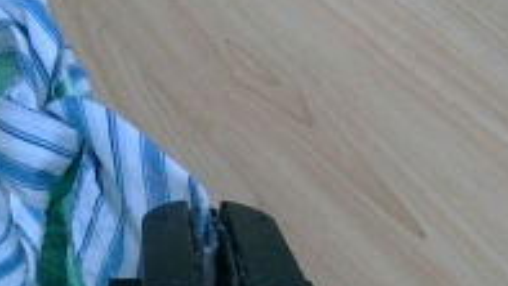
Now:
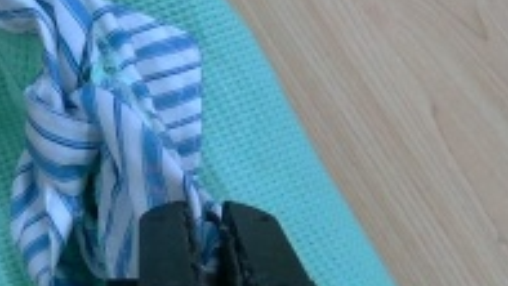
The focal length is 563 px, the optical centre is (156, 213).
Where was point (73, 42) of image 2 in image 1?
moved
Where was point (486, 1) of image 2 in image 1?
[311, 85]
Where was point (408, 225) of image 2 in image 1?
out of view
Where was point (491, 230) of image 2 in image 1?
out of view
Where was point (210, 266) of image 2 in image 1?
on the gripper
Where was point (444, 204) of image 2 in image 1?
out of view
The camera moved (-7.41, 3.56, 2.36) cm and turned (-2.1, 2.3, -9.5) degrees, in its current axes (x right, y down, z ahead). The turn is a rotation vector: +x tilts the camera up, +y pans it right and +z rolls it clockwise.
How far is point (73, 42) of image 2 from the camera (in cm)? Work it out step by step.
Same point in image 1: it moved, so can't triangulate
Estimated depth ≈ 10.4 cm
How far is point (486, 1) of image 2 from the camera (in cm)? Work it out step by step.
Same point in image 1: (311, 85)
Lens distortion: small
Without the rotation = (311, 85) rotated by (2.1, -2.3, 9.5) degrees = (309, 90)
Parallax in x = 309 - 486 = -177 px
Pixels from centre = 309 - 156 = 153 px
Depth = (focal length * move right - pixels from centre * move ahead) / parallax = (563 * (-7.41) - 153 * 2.36) / (-177) = (-4171.83 - 361.08) / (-177) = -4532.91 / (-177) = 25.6 cm
